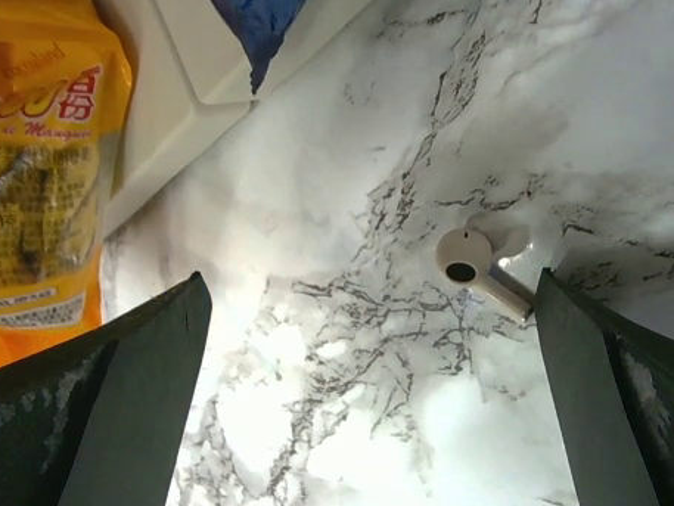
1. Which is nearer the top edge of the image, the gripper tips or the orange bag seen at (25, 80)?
the orange bag seen at (25, 80)
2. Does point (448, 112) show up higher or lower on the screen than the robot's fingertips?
higher
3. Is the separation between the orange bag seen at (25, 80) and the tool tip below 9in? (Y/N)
Y
